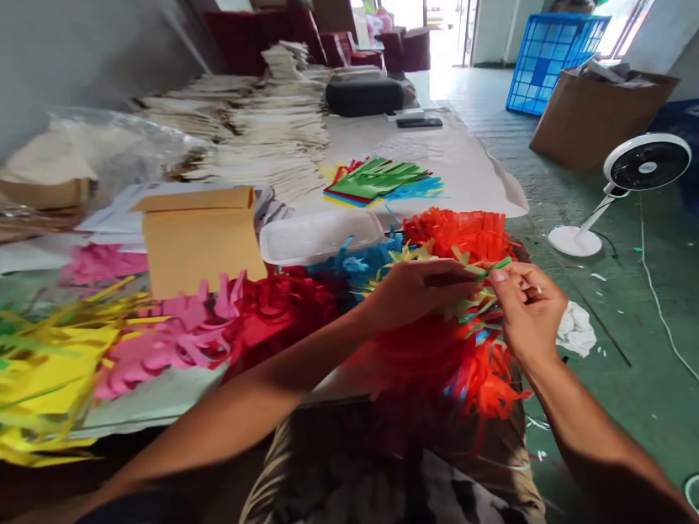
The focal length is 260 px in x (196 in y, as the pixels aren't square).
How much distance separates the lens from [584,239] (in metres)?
1.233

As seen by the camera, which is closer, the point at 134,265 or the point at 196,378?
the point at 196,378

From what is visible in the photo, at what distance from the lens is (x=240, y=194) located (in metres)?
0.513

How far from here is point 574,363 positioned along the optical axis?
2.885ft

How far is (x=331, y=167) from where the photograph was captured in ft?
2.401

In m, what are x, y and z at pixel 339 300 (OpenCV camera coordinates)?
(-0.011, 0.075, 0.424)

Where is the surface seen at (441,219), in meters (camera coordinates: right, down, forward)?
(0.182, -0.114, 0.499)

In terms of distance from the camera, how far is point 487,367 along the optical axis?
0.304 m

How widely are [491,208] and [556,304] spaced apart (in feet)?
1.276

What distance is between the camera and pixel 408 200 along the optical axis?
22.97 inches

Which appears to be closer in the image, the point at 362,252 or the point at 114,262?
the point at 362,252

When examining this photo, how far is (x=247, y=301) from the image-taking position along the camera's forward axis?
0.426 m

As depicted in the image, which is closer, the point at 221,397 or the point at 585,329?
the point at 221,397

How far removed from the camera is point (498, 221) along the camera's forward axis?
47.9cm

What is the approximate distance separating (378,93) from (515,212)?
87.2 centimetres

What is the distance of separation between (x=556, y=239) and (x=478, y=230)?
1.248m

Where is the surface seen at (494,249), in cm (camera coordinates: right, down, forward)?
(25.9, -2.8, 42.7)

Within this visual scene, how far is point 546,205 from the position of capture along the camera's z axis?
59.92 inches

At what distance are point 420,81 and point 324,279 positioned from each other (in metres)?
1.926

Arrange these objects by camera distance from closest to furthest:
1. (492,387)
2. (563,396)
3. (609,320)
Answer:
(563,396) < (492,387) < (609,320)

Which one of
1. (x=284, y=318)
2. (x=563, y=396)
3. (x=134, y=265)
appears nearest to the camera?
(x=563, y=396)

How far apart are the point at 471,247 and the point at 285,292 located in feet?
1.028

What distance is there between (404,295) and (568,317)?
272 millimetres
